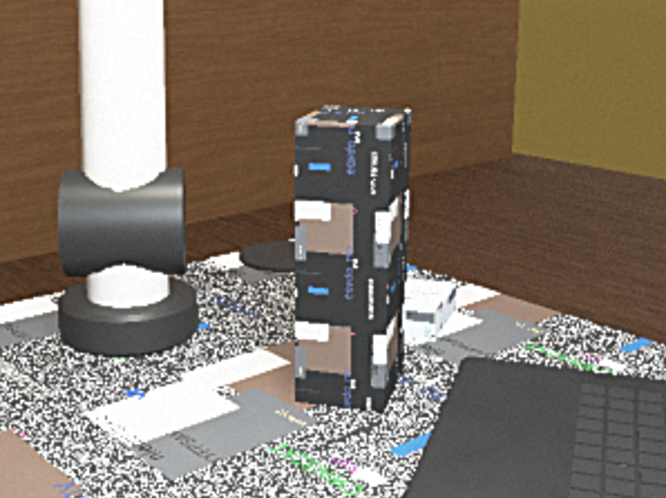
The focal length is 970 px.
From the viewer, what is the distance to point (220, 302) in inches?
35.29

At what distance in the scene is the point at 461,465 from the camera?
0.590m

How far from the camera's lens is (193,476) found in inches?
23.44

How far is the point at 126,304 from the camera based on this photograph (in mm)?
778

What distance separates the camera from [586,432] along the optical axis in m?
0.632

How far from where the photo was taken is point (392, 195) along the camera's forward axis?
2.124 ft

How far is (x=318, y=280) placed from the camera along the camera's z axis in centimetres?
66.7
